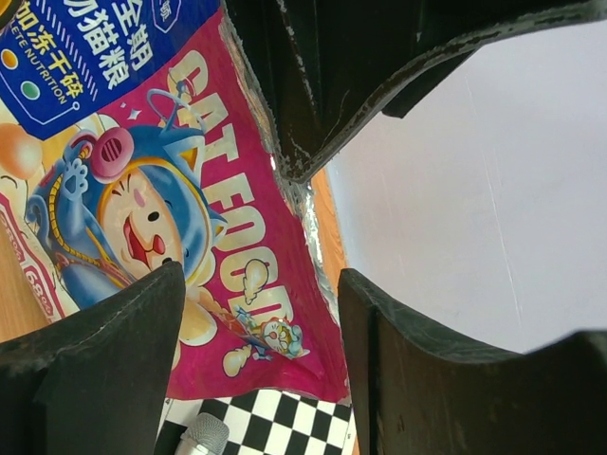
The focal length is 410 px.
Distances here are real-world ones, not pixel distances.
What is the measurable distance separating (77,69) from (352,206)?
49.4cm

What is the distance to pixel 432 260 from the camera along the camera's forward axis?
0.600 meters

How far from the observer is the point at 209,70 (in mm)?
191

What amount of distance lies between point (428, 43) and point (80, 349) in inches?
3.98

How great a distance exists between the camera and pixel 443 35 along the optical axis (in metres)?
0.096

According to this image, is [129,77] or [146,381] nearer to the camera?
[146,381]

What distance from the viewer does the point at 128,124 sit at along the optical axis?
0.744ft

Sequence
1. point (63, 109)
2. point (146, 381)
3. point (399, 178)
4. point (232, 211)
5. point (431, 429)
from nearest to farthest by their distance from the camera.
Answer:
point (431, 429), point (146, 381), point (232, 211), point (63, 109), point (399, 178)

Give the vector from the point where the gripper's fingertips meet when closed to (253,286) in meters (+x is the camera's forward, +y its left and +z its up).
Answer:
(0.058, 0.009, -0.013)

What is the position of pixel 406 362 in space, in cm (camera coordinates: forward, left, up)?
(7.4, -1.8, -2.4)

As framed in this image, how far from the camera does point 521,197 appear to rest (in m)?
0.512

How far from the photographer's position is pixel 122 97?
0.747ft

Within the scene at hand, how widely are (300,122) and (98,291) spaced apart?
7.77 inches

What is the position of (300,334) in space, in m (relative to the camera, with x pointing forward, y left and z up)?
(0.201, 0.002, -0.053)

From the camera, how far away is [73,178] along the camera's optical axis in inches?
9.65

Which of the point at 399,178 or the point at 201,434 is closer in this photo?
the point at 201,434

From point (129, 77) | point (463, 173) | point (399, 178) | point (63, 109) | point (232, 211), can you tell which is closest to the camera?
point (232, 211)

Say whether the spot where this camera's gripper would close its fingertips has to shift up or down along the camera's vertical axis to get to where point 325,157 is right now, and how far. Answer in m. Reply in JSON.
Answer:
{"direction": "up", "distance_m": 0.043}

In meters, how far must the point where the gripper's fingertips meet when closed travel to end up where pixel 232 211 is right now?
0.063

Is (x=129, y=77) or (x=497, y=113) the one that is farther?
(x=497, y=113)

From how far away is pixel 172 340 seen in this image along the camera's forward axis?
12.9 cm

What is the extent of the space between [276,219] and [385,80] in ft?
0.309

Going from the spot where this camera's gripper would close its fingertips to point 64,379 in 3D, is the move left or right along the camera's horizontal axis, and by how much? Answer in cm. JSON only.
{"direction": "left", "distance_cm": 2.4}

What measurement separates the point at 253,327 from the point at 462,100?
45.5 cm

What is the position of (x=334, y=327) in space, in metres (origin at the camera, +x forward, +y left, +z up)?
(0.188, -0.014, -0.046)

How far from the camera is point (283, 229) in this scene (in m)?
0.192

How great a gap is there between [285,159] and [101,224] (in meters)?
0.134
